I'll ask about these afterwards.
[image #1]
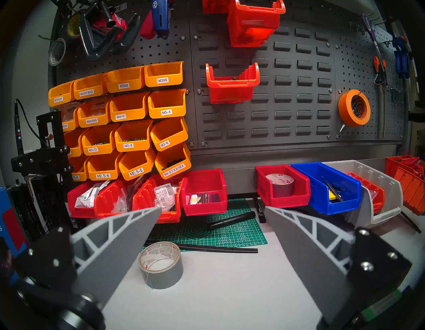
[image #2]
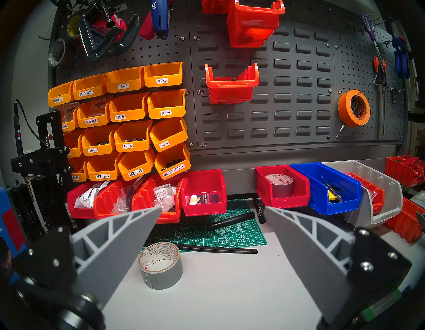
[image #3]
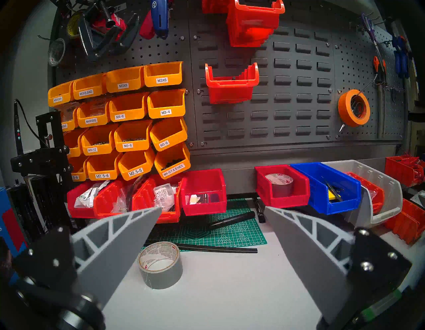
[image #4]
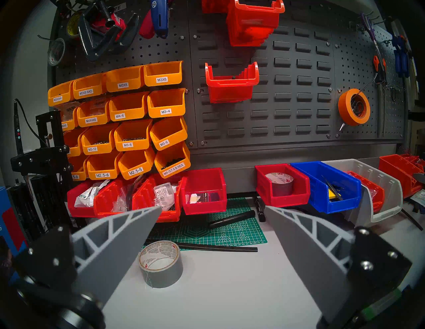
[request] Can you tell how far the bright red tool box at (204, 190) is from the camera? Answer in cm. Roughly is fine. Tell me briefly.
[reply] Maybe 50 centimetres.
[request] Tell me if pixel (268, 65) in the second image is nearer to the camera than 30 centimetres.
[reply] nope
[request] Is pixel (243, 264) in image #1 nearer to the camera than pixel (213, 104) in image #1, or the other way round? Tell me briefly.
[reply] Pixel (243, 264) in image #1, I think.
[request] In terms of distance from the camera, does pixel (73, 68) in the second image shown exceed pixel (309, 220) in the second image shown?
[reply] yep
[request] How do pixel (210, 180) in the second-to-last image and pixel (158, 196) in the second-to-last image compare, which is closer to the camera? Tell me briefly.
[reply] Closer: pixel (158, 196) in the second-to-last image
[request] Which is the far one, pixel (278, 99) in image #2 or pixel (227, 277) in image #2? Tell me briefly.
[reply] Pixel (278, 99) in image #2 is further.
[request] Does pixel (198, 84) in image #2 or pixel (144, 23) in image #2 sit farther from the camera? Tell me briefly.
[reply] The farther one is pixel (198, 84) in image #2.
